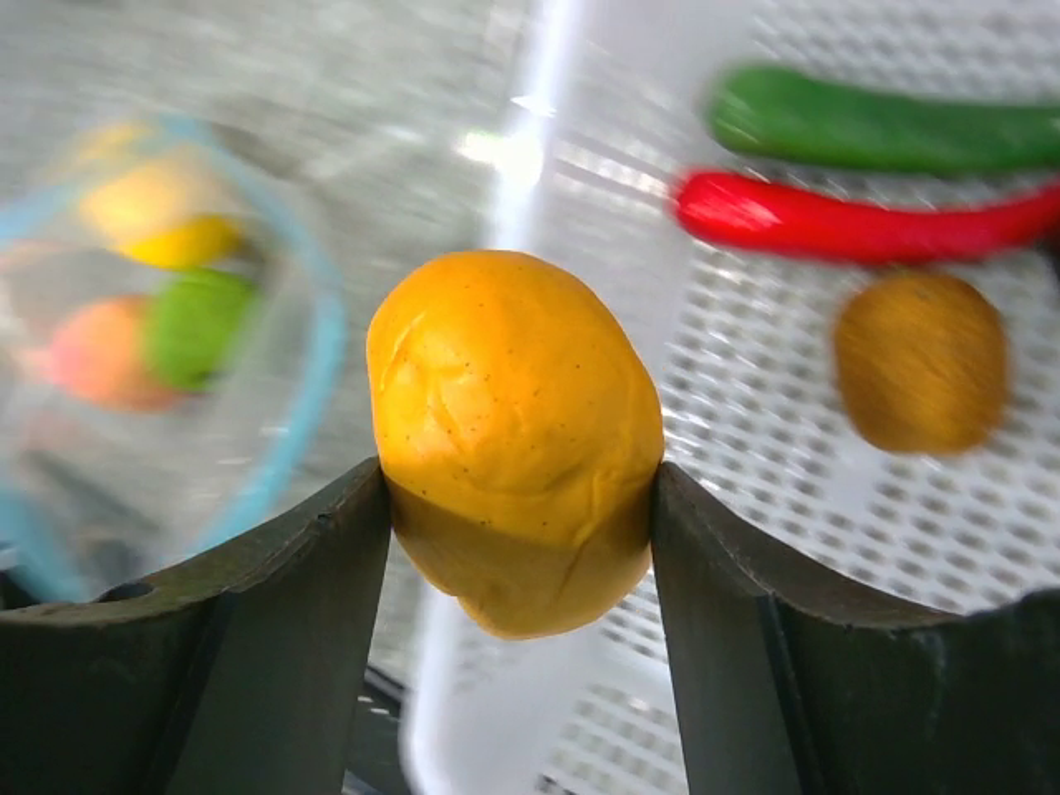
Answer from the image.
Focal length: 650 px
The yellow fruit seen at <517, 414>: how wide?
A. 3.4 in
B. 1.4 in
C. 2.2 in
Answer: C. 2.2 in
Could you tell me how long the yellow fruit seen at <517, 414> is in the real world?
A. 3.2 in
B. 5.9 in
Answer: A. 3.2 in
Please tell me the depth of the yellow fruit seen at <517, 414> as seen from the camera.
A. 16.7 in
B. 8.7 in
C. 4.6 in
D. 31.8 in
Answer: C. 4.6 in
Measure how far the red pepper seen at <737, 211> and the yellow fruit seen at <517, 414> are from each other.
A. 12.7 in
B. 24.3 in
C. 3.4 in
D. 6.6 in
Answer: D. 6.6 in
